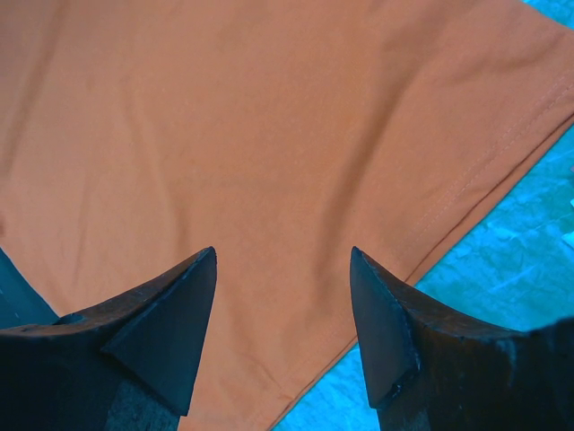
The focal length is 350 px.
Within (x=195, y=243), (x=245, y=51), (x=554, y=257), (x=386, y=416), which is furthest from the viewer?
(x=195, y=243)

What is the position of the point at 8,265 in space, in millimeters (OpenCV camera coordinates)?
(-318, 57, 388)

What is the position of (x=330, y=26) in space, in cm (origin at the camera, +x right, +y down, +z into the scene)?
(2.4, -12.6, 23.7)

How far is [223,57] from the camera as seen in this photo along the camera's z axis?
269mm

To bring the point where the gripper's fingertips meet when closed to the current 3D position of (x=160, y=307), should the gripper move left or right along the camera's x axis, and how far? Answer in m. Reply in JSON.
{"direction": "left", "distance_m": 0.029}

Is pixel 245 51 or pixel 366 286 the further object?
pixel 245 51

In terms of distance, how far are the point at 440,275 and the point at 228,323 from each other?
0.564 feet

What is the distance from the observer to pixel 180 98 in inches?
11.33

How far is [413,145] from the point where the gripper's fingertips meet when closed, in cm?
12.8

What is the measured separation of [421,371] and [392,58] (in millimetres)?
209

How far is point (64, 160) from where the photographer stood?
346 millimetres

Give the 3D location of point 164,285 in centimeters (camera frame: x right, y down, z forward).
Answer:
(-3.7, 2.1, 10.1)

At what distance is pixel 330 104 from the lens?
0.24m

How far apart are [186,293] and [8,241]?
401 mm

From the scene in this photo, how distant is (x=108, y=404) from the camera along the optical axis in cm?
6.8

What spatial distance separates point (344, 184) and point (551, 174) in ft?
0.40

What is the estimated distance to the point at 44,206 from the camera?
364mm

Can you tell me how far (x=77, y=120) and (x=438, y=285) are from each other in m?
0.35

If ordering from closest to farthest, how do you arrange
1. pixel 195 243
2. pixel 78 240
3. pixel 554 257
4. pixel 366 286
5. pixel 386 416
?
pixel 386 416
pixel 366 286
pixel 554 257
pixel 195 243
pixel 78 240

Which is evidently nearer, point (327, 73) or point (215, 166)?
point (327, 73)

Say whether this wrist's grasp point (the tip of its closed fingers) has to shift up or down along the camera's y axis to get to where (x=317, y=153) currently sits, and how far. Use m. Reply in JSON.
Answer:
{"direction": "up", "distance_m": 0.061}

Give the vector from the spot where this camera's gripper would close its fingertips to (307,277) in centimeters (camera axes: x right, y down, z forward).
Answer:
(1.5, 2.9, 11.3)

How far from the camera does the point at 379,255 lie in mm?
241

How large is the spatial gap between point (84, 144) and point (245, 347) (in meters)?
0.24

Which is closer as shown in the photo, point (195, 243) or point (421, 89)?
point (421, 89)

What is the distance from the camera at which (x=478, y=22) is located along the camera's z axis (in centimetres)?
20.5

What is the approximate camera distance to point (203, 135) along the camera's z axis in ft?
0.93
